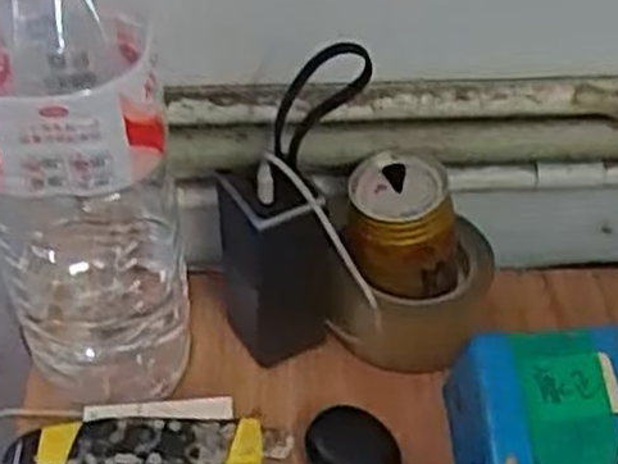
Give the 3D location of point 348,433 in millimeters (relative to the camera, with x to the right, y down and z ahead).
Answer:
(23, 119, 578)

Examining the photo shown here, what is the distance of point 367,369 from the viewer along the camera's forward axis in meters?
0.63

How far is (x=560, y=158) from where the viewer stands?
634 millimetres

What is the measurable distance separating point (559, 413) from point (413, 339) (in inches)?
6.60

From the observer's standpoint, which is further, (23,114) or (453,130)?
(453,130)

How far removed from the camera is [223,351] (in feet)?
2.13

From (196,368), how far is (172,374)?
0.068ft

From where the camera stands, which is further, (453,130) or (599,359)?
(453,130)

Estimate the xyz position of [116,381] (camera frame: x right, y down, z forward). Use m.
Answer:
(-0.119, 0.092, 0.601)

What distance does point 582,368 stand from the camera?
1.542 feet

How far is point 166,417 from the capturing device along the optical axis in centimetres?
56.5

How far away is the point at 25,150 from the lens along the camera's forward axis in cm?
47.0

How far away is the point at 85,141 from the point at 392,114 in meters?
0.21

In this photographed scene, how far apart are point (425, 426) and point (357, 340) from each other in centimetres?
7.0

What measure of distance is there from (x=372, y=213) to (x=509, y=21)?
0.17 metres

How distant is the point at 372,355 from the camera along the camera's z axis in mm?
637

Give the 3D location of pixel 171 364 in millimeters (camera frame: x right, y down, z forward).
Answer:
(-88, 84, 622)

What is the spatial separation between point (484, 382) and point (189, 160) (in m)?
0.25

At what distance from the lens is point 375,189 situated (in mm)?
594

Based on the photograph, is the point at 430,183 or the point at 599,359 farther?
the point at 430,183

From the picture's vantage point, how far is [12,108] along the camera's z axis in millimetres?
451
